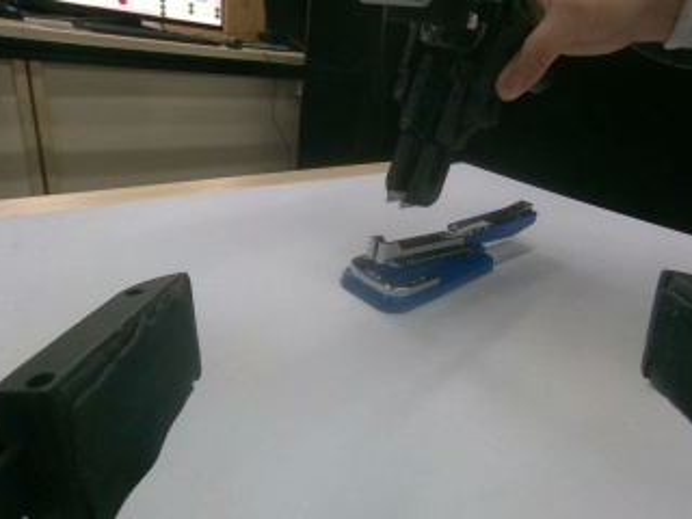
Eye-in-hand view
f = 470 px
Any stapler in view? Yes or no?
Yes.
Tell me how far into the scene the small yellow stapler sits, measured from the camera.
Not in this picture.
